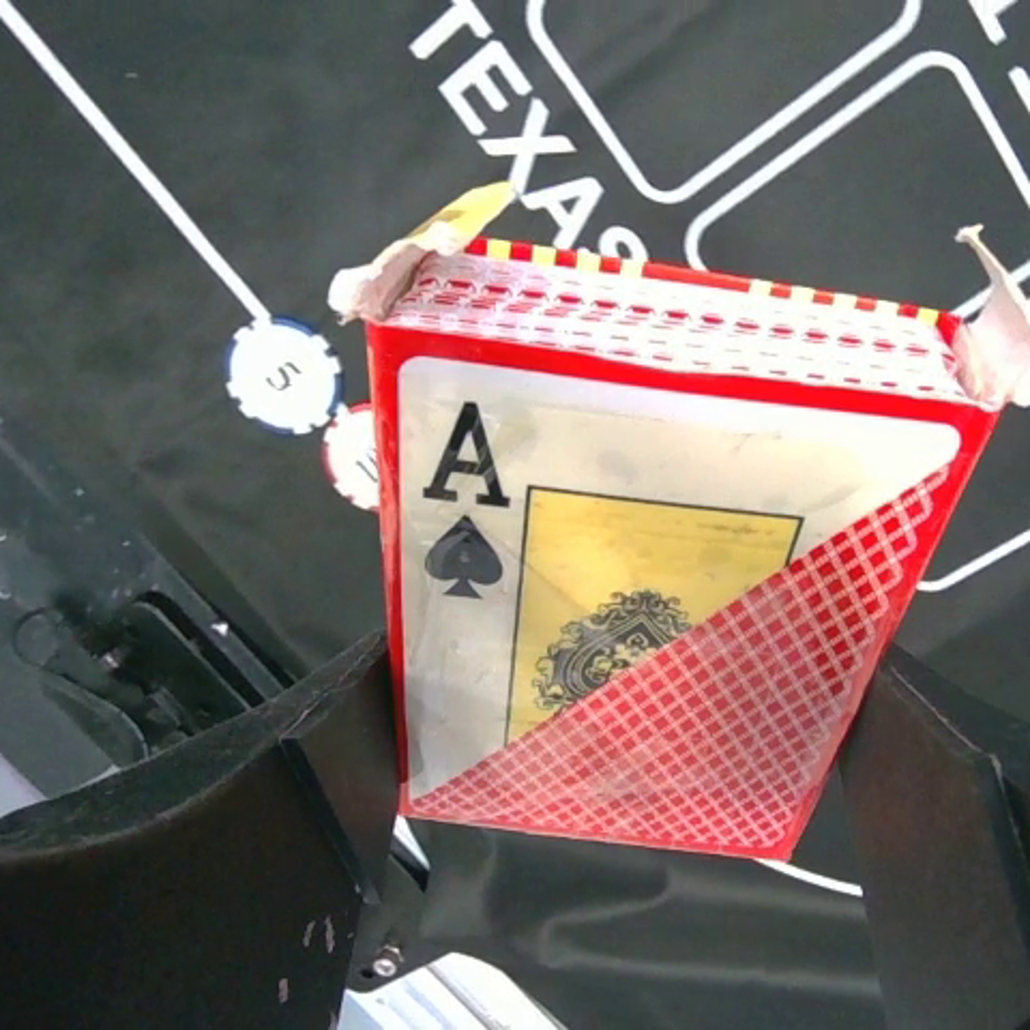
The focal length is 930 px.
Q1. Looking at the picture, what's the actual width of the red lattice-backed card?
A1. approximately 0.066m

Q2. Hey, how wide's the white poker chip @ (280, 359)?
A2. approximately 0.040m

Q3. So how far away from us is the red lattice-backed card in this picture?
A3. approximately 0.103m

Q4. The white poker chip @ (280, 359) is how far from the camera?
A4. approximately 0.310m

